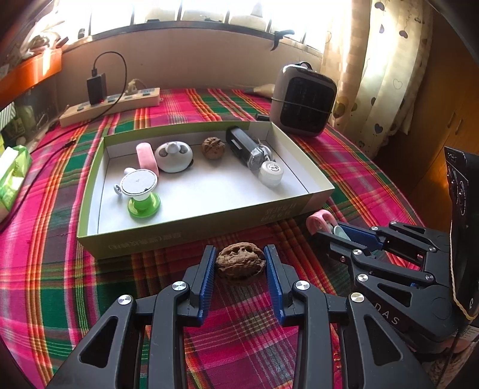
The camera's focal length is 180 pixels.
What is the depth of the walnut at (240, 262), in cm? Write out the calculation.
Actual span: about 2.6 cm
Edge pixels: (240, 242), (240, 285)
Span in the image = 285 - 242 = 43 px
Distance = focal length * actual span / span in the image = 180 * 2.6 / 43 = 10.9 cm
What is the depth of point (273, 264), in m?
0.096
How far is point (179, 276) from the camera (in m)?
0.130
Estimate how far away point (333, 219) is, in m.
0.154
